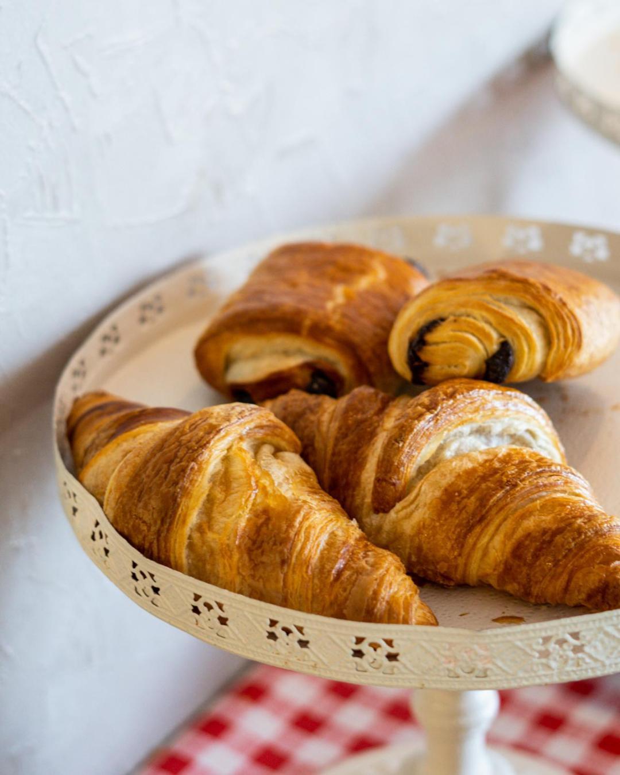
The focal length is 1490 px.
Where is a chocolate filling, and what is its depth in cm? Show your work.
Pixel: (418, 345)
Edges: (411, 381), (431, 320)
Size in the image = sqrt((431 - 411)**2 + (381 - 320)**2) = 64 px
Actual size ~ 2.5 cm
Distance from the camera = focal length * actual size / size in the image = 1490 * 2.5 / 64 = 58.2 cm
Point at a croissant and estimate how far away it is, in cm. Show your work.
Pixel: (235, 507)
Edges: (70, 414), (433, 622)
Size in the image = sqrt((433 - 70)**2 + (622 - 414)**2) = 418 px
Actual size ~ 14.3 cm
Distance from the camera = focal length * actual size / size in the image = 1490 * 14.3 / 418 = 51.0 cm
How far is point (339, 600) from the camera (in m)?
0.49
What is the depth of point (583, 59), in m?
0.84
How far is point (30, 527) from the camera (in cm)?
64.6
